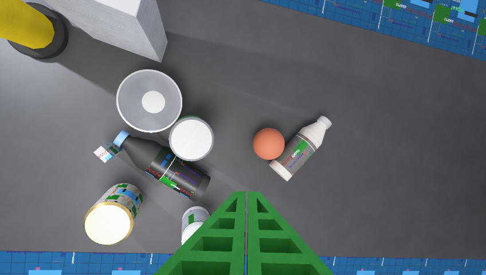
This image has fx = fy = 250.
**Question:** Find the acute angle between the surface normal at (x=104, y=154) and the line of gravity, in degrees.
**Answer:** 1 deg.

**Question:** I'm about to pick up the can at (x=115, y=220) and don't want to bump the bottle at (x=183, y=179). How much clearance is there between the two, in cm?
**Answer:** 4.3 cm.

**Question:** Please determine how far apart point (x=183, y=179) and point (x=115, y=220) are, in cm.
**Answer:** 12.8 cm.

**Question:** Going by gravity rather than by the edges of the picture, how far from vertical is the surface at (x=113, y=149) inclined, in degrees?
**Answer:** 0 deg.

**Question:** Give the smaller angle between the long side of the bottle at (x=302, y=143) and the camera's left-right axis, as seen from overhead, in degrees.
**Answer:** 45 deg.

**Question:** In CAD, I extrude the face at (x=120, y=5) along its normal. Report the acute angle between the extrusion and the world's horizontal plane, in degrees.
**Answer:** 90 deg.

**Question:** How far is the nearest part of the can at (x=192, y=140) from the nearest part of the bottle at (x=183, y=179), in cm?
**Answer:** 1.2 cm.

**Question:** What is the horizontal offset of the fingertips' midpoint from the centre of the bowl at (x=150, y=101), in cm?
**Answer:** 9.9 cm.

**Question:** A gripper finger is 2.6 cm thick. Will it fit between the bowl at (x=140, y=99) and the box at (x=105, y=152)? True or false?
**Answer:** True.

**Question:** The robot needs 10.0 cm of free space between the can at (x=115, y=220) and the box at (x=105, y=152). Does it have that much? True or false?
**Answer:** False.

